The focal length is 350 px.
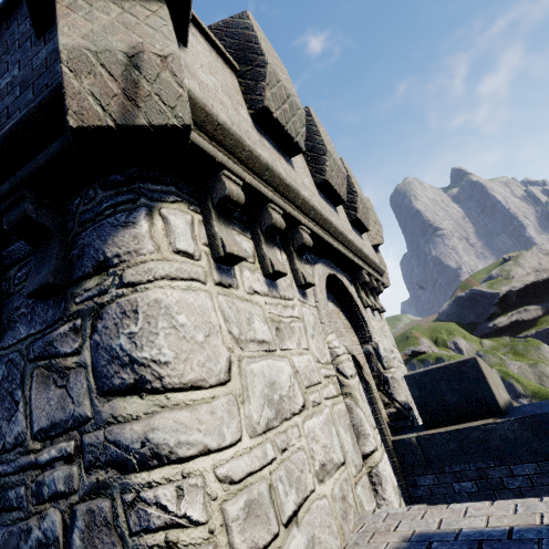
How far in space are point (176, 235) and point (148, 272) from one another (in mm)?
438

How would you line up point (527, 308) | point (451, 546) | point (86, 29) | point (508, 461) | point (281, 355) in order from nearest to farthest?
1. point (86, 29)
2. point (451, 546)
3. point (281, 355)
4. point (508, 461)
5. point (527, 308)

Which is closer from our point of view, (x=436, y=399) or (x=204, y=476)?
(x=204, y=476)

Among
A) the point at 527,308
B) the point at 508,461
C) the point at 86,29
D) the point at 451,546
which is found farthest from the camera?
the point at 527,308

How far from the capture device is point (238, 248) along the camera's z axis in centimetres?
339

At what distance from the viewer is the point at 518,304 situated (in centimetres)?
6684

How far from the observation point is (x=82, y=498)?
246cm

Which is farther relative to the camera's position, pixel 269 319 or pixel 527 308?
pixel 527 308

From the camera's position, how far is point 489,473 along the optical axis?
6.02 m

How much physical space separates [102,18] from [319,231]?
404 cm

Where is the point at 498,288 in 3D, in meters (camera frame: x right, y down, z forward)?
(40.07, 2.11, 65.96)

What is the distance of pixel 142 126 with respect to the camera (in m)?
2.55

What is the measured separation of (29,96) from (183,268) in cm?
198

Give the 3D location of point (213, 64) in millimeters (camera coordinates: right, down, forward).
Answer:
(-747, -2533, 4022)

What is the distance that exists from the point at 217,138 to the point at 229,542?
3.15 m

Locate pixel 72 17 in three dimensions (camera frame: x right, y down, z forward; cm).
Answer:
(-157, -200, 251)

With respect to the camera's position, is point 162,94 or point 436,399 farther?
point 436,399

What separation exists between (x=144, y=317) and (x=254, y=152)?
2.28 meters

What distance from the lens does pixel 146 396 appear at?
2.41 meters

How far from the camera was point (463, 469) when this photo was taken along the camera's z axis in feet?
20.5

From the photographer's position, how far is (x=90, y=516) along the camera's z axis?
7.89 feet

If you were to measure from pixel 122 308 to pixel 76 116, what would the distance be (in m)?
1.42

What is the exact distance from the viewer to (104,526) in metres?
2.34
